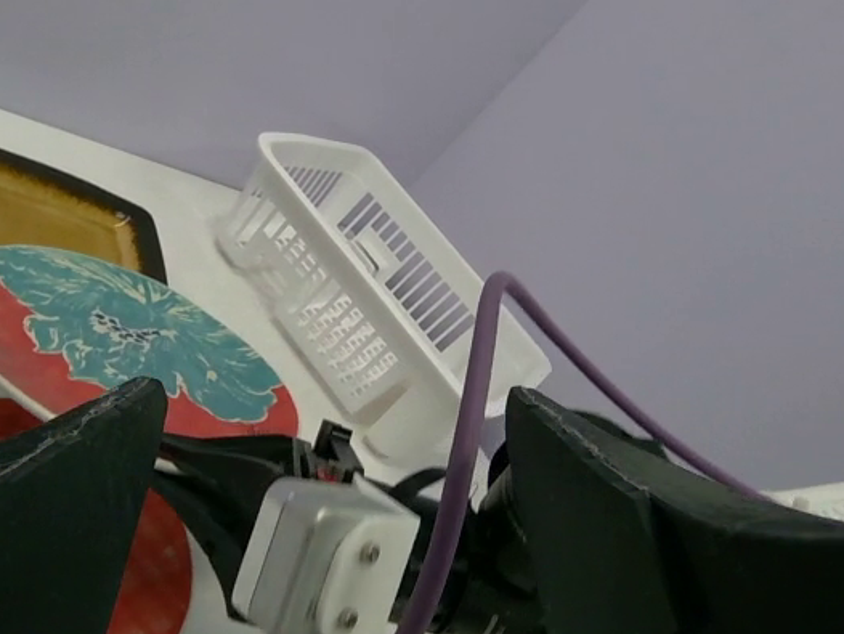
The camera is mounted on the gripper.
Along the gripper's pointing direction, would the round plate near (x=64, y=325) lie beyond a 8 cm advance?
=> Yes
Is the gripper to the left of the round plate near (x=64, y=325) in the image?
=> No
